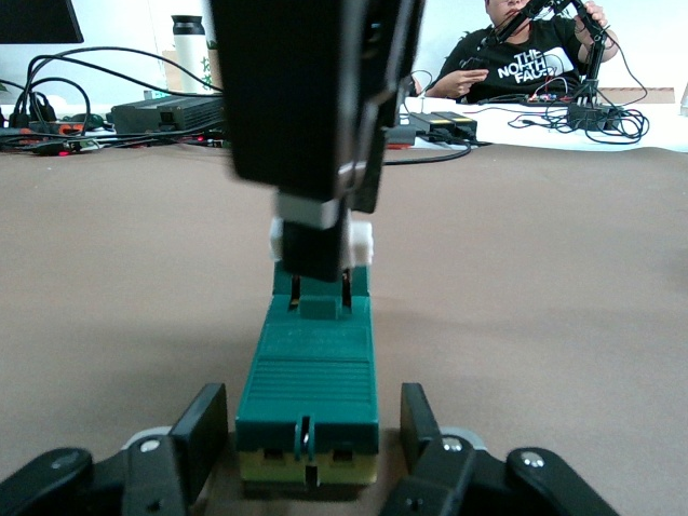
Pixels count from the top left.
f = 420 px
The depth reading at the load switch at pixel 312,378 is 13.9 centimeters.
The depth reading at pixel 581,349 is 19.7 centimeters.
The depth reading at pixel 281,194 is 12.8 centimeters.
